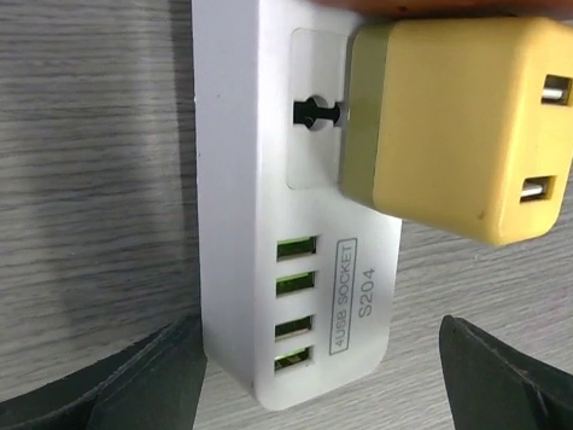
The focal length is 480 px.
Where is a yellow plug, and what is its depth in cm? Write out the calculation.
Position in the image: (467, 108)
Edges: (434, 225), (482, 19)
Size in the image = sqrt((482 - 434)^2 + (225 - 19)^2) = 212 px
Actual size ≈ 3.8 cm
Distance = focal length * actual size / size in the image = 480 * 3.8 / 212 = 8.6 cm
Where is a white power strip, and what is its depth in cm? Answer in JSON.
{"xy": [298, 321], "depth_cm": 12.3}
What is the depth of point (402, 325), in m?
0.192
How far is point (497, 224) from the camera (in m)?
0.088
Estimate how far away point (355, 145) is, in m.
0.107
